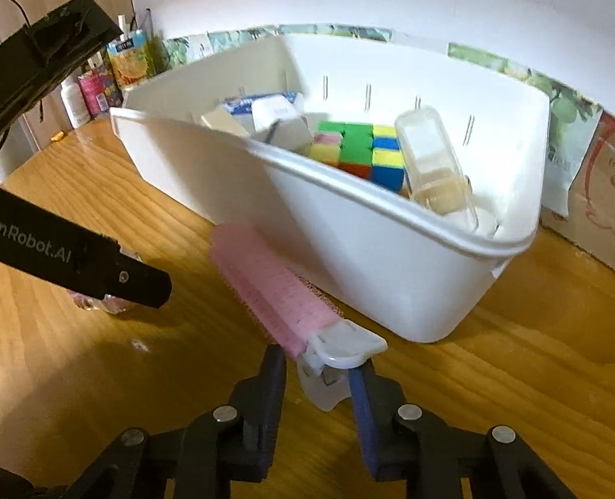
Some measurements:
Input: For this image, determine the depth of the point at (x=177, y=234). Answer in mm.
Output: 209 mm
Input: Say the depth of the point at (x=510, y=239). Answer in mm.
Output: 75 mm
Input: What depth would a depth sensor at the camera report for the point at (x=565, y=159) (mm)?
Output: 210 mm
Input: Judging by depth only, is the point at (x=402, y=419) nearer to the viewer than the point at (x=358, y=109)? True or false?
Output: true
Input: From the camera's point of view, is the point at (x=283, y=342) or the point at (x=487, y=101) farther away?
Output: the point at (x=487, y=101)
